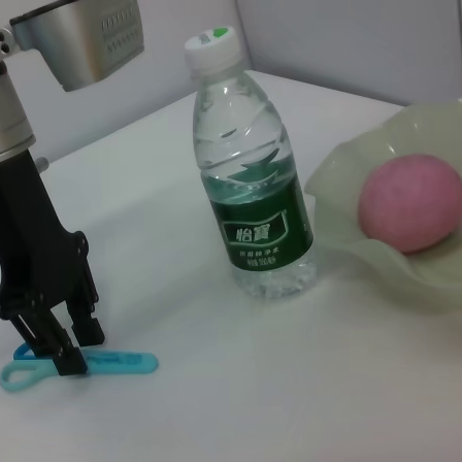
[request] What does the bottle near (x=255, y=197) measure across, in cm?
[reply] About 5.8 centimeters.
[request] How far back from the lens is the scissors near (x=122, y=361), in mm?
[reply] I'd say 419 millimeters.
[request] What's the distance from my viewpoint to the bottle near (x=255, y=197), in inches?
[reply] Looks like 14.8 inches.
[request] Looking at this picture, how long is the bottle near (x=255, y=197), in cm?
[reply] It's 17.4 centimeters long.
